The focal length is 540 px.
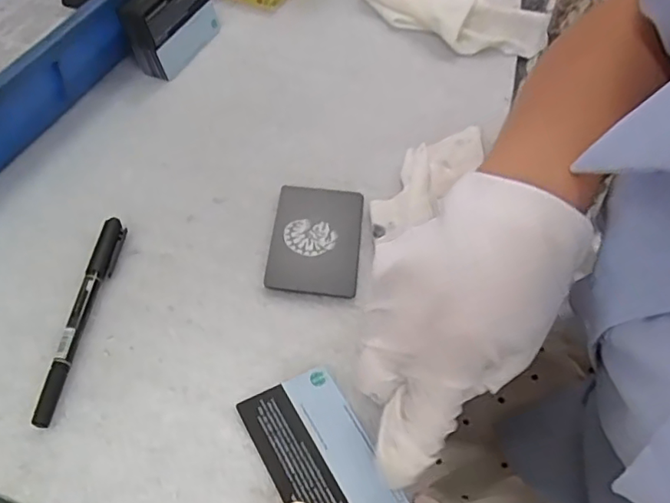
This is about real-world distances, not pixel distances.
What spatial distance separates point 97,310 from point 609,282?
10.15 inches

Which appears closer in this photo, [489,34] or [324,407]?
[324,407]

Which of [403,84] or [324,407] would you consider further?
[403,84]

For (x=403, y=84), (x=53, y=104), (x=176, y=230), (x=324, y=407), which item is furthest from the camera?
(x=403, y=84)

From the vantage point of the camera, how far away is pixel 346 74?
470mm

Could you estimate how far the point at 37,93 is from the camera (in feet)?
1.214

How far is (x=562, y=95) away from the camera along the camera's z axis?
31.4cm

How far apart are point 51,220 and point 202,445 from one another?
0.633 ft

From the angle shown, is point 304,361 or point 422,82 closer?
point 304,361

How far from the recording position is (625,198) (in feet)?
0.876

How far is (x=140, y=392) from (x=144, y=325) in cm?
4.2

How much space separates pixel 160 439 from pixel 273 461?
0.194 ft

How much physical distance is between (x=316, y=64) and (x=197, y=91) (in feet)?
0.340

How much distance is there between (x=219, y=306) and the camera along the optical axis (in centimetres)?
31.2

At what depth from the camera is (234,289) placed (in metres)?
0.320

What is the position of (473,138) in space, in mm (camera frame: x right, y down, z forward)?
(91, -76, 420)

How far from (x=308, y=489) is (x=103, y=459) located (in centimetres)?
10.4

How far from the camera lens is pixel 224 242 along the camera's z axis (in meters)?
0.343

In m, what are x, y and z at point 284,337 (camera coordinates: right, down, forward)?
(-0.030, 0.050, 0.306)

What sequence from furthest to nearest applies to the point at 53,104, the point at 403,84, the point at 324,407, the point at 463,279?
the point at 403,84, the point at 53,104, the point at 324,407, the point at 463,279

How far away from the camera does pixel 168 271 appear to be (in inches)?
12.77

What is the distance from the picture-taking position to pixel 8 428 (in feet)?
0.817

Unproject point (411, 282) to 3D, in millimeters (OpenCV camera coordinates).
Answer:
(31, 15, 248)
